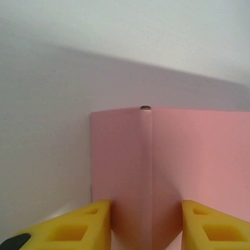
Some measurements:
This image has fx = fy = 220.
[request] how much do we translate the arm in the plane perpendicular to the gripper's axis to target the paper box near (202, 165)
Give it in centimeters.
[reply] right 2.7 centimetres, up 0.7 centimetres
[request] Moving forward 1 centimetre along where it's aimed, does the hand stay short of the paper box near (202, 165)?
[reply] yes
